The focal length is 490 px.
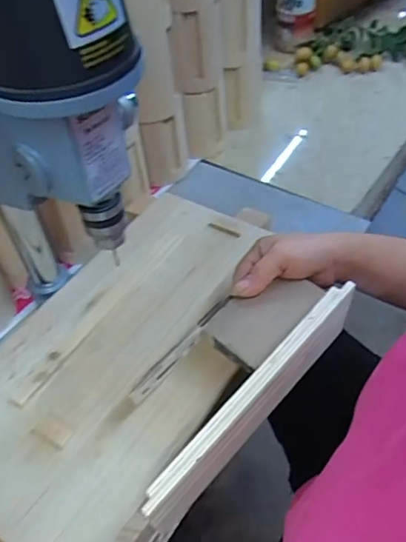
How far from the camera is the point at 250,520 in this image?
3.231 ft

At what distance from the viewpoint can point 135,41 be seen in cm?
28.2

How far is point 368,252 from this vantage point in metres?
0.436

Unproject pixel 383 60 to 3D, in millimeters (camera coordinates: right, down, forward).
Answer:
(325, -378, 891)

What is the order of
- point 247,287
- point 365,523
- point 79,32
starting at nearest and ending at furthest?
point 365,523 < point 79,32 < point 247,287

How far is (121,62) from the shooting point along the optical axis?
273 mm

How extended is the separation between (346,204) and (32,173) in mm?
433

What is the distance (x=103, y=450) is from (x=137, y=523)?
68 mm

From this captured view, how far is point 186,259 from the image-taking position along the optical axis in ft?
1.804

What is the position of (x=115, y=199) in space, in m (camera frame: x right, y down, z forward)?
(-0.062, -0.050, 0.356)

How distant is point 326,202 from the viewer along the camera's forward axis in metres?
0.645

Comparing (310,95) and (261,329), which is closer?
(261,329)

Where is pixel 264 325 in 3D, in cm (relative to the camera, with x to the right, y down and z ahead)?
(5.2, 4.6, 41.4)

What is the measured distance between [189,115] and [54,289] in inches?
12.31

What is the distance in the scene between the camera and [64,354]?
464mm

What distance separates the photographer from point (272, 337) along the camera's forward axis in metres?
0.404

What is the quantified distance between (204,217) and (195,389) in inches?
8.98

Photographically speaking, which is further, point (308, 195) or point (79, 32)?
point (308, 195)

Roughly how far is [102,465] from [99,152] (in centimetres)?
24.5

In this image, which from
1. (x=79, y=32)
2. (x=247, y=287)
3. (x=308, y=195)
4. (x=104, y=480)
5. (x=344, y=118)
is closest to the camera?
(x=79, y=32)

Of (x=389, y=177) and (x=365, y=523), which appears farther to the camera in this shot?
(x=389, y=177)

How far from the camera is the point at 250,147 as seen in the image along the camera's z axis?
0.735m

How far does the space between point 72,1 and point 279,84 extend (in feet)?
2.173
